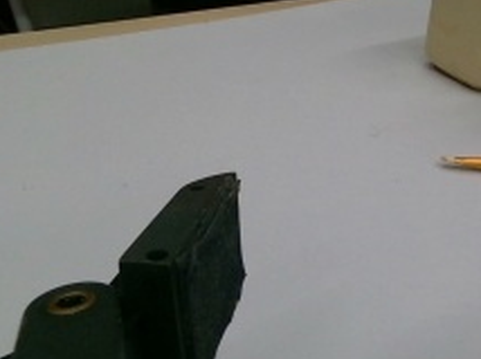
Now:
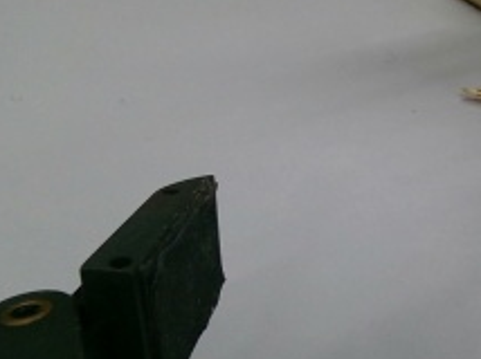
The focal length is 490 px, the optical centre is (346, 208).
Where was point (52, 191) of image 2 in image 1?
[60, 271]
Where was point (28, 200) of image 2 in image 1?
[37, 281]
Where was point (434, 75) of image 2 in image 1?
[415, 145]
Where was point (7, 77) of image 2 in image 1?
[20, 165]
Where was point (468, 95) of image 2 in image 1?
[446, 162]
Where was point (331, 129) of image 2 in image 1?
[320, 200]
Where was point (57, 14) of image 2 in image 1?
[66, 105]
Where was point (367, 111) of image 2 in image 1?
[353, 181]
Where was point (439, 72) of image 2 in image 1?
[419, 142]
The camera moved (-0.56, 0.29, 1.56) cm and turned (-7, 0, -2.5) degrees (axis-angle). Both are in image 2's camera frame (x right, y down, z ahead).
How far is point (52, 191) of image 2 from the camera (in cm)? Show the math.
Same point in image 1: (60, 271)
Lens distortion: small
Without the rotation = (60, 271) rotated by (7, 0, 2.5) degrees = (61, 198)
Disparity in x = 61 - 52 = 9 px, too small to triangulate
Depth by eye: about 19.3 cm
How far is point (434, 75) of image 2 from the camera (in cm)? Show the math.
Same point in image 1: (415, 145)
Lens distortion: small
Without the rotation = (415, 145) rotated by (7, 0, 2.5) degrees = (421, 86)
Disparity in x = 421 - 434 = -13 px
Pixels from centre = 421 - 346 = 75 px
Depth = (focal length * move right - pixels from centre * move ahead) / disparity = (490 * (-0.56) - 75 * 1.56) / (-13) = (-274.4 - 117) / (-13) = -391.4 / (-13) = 30.1 cm
